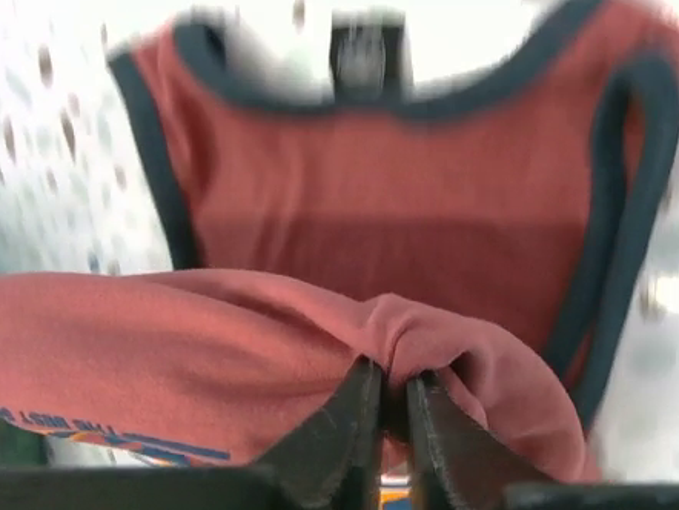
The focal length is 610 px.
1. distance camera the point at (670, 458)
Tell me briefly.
The depth is 24.2 centimeters.
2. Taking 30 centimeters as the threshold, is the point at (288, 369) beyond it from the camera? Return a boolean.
false
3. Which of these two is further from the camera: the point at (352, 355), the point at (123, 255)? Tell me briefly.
That would be the point at (123, 255).
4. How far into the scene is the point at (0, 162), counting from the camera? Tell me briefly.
About 48.0 centimeters from the camera.
